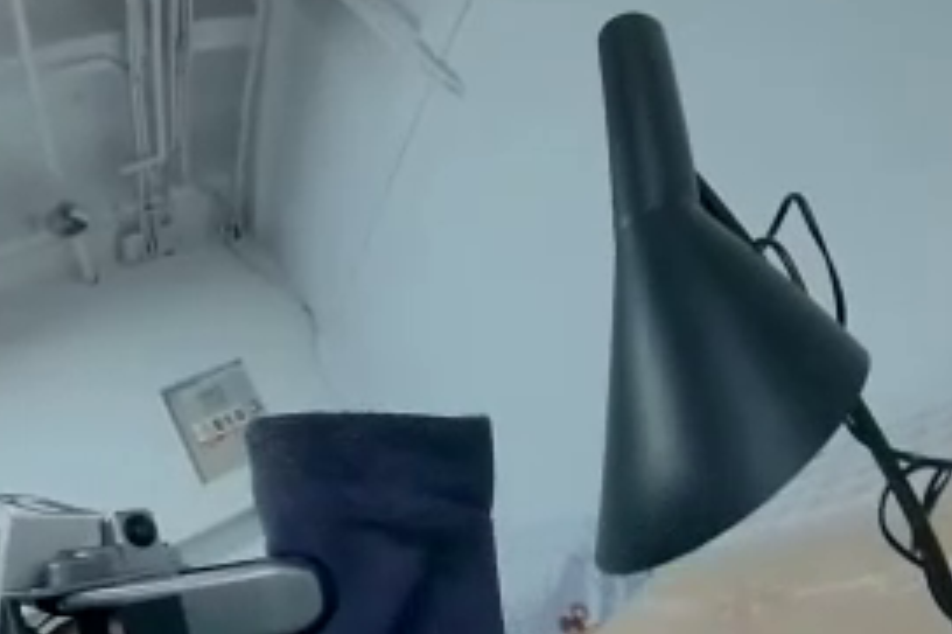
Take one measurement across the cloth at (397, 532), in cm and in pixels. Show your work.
Real span ≈ 8.3 cm
Opposite edges: (262, 535), (490, 530)
Span in pixels = √((490 - 262)² + (535 - 530)²) = 228 px
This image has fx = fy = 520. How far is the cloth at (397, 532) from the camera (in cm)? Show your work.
Depth = focal length × real span / span in pixels = 520 × 8.3 / 228 = 18.9 cm
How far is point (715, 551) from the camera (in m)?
0.822
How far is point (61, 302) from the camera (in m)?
2.703
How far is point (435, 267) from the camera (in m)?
1.945
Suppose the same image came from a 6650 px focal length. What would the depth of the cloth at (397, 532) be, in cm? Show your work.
Depth = focal length × real span / span in pixels = 6650 × 8.3 / 228 = 242.1 cm
